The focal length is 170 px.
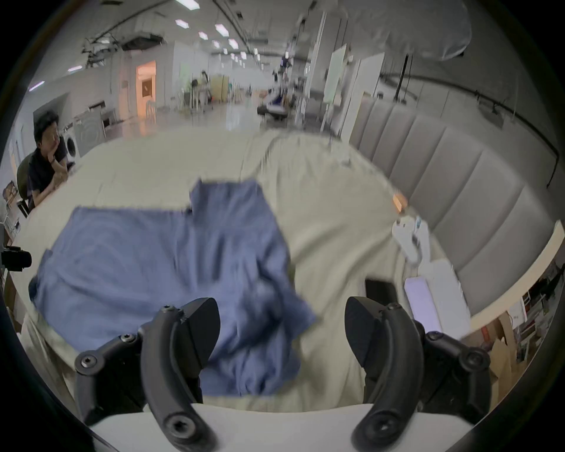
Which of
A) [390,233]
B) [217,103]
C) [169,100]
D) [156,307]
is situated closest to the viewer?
[156,307]

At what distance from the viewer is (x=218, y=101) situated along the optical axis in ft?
16.359

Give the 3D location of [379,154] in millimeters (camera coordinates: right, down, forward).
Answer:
(461, -343, 667)

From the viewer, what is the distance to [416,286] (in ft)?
0.893

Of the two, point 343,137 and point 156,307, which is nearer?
point 156,307

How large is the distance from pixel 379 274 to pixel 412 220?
21.7 centimetres

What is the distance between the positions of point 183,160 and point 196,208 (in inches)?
11.73

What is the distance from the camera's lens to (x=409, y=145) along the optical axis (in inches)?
18.87

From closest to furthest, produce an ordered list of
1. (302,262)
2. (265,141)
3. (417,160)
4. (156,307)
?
(156,307) < (302,262) < (417,160) < (265,141)

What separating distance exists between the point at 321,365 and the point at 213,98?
754.3 centimetres

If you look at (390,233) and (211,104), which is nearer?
(390,233)

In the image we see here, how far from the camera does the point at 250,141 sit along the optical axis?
0.680m

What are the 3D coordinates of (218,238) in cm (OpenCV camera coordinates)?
(-11.6, 2.2, 28.5)

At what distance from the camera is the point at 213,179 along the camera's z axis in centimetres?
42.6

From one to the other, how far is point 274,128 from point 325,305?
3.391 meters

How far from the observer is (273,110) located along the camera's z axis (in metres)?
3.114

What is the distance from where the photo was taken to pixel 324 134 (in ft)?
10.383

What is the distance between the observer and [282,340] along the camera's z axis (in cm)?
17.8

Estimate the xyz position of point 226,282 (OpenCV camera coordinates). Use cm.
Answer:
(-8.4, 8.4, 23.1)

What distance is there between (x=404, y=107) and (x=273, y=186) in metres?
0.678

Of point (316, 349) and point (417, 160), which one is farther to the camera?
point (417, 160)

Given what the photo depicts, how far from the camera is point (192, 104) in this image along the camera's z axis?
13.248 ft

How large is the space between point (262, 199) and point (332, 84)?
4.015 m
